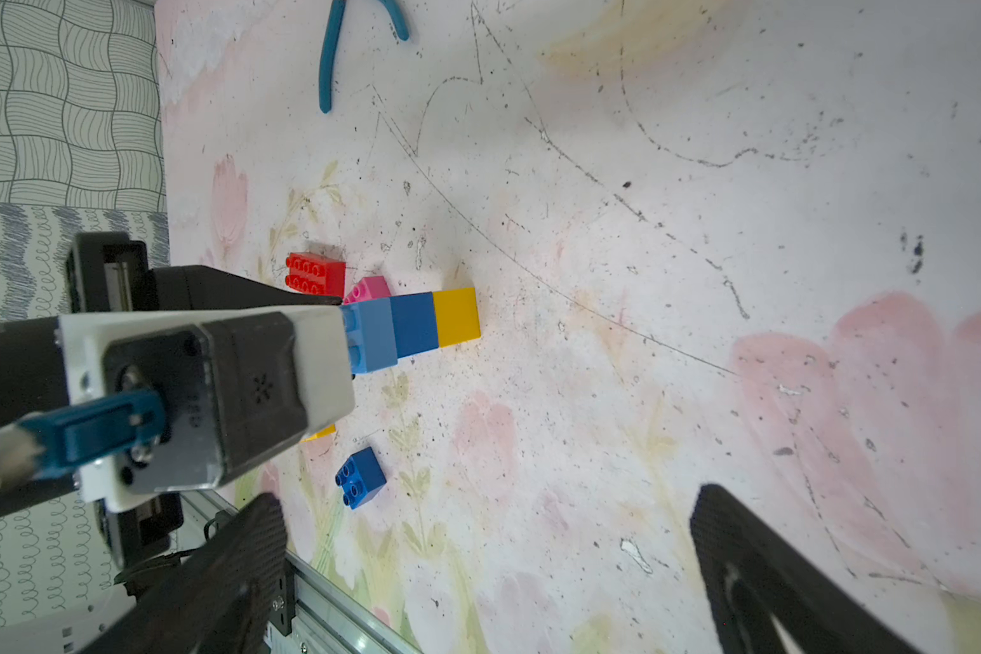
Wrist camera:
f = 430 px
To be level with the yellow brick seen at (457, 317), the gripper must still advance 164 millimetres.
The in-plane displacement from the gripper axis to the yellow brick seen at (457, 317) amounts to 18 millimetres to the left and 55 millimetres down.
